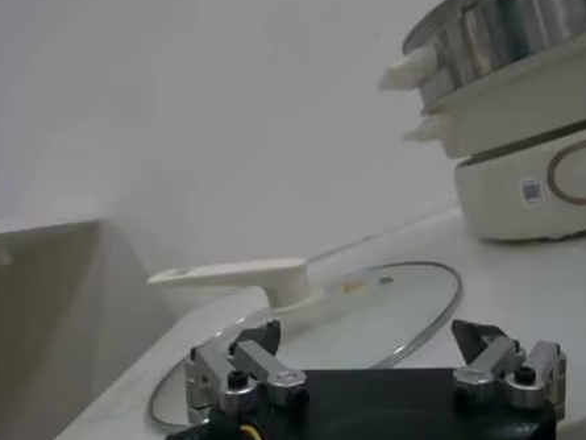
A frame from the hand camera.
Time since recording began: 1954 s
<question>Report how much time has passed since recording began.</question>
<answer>1954 s</answer>
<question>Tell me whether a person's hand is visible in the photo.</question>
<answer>No, none is visible.</answer>
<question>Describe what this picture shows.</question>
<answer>A two-fingered gripper faces a clear glass lid with a pale handle on a white surface, with a cream-coloured electric cooker topped by a metal pot at the right.</answer>
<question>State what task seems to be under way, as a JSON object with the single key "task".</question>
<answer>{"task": "handling the glass lid of a cooking pot"}</answer>
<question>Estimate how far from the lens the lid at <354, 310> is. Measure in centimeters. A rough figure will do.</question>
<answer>38 centimeters</answer>
